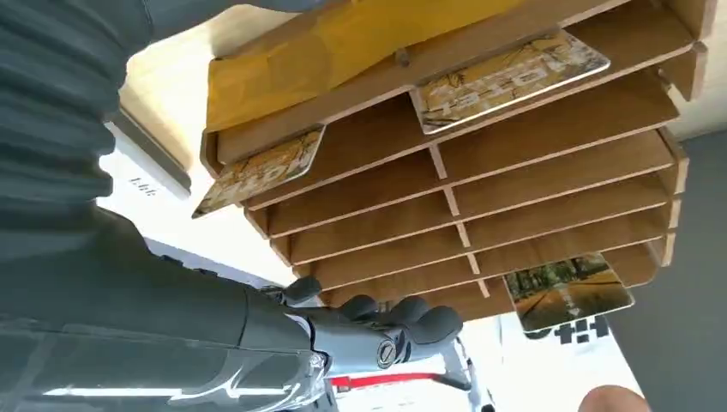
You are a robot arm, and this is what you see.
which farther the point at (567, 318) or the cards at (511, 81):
The point at (567, 318)
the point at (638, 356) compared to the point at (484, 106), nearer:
The point at (484, 106)
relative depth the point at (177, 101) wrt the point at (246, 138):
0.054 m
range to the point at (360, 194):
0.194 m
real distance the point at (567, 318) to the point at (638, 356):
0.120 m
